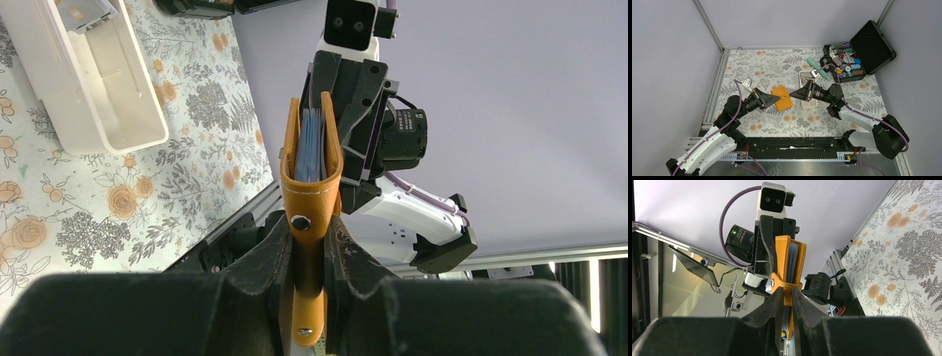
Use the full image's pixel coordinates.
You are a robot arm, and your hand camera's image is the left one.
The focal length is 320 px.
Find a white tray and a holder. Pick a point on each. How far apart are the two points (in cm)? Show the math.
White tray: at (140, 134), depth ≈ 38.2 cm
Holder: at (311, 159), depth ≈ 11.4 cm
Offset in the image plane ≈ 21.5 cm
Depth offset = 38.2 - 11.4 = 26.8 cm
Total distance = √(offset in the image plane² + depth offset²) = √(21.5² + 26.8²) = 34.4 cm
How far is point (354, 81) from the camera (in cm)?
25.9
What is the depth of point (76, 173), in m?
0.333
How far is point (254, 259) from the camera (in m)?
0.088
